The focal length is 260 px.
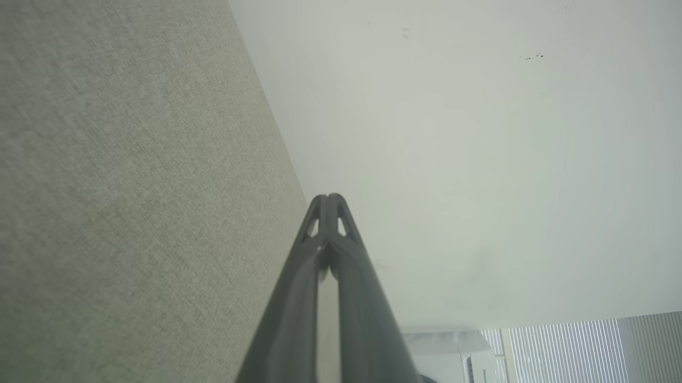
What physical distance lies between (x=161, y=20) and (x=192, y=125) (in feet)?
0.261

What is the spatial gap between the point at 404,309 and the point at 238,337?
3.262ft

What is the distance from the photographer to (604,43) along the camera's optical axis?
48.3 centimetres

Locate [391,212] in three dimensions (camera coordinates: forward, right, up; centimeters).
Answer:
(77.3, 14.8, -9.0)

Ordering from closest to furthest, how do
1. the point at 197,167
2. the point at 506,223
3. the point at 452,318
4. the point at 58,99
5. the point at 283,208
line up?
the point at 58,99 < the point at 197,167 < the point at 283,208 < the point at 506,223 < the point at 452,318

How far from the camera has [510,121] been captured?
0.596m

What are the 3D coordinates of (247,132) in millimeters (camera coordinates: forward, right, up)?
(289, -104, 56)

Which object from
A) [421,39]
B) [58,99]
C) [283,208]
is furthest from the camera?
[421,39]

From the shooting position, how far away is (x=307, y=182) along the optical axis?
722 mm

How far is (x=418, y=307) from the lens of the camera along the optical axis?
1.049 metres

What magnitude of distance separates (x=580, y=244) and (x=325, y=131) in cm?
81.6

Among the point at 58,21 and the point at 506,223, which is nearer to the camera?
the point at 58,21

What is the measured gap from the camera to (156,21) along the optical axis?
0.185m

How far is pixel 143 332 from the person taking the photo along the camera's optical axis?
148 mm

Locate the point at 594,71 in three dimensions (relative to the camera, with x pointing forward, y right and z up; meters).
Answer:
(0.512, 0.521, 0.229)

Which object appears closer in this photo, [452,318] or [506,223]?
[506,223]

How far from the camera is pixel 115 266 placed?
0.137 metres

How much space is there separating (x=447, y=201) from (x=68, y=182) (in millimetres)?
757

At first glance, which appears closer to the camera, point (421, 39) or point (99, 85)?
point (99, 85)

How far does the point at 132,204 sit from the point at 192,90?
0.355 ft

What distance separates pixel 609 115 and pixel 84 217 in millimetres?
860

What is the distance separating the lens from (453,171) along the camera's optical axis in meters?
0.682

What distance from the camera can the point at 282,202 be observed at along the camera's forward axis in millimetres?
346
